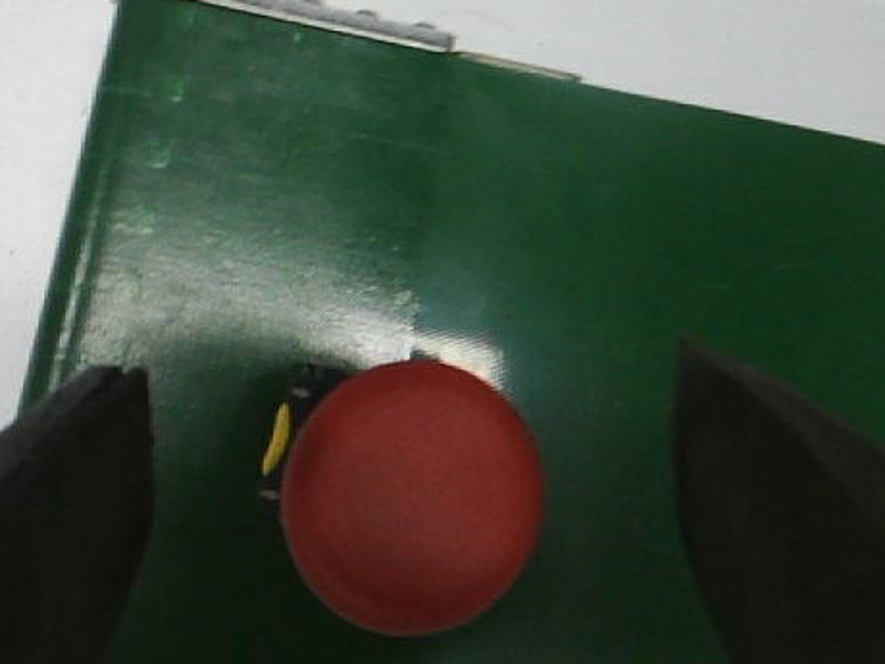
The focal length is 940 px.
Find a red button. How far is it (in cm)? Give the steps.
Pixel: (412, 487)
Opposite edges: (351, 620), (472, 377)
Size in the image = sqrt((472 - 351)^2 + (620 - 377)^2) = 271 px
Physical size: about 4.1 cm
Distance from the camera = focal length * physical size / size in the image = 940 * 4.1 / 271 = 14.2 cm
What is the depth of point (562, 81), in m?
0.226
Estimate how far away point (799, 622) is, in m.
0.089
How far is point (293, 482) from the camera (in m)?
0.150
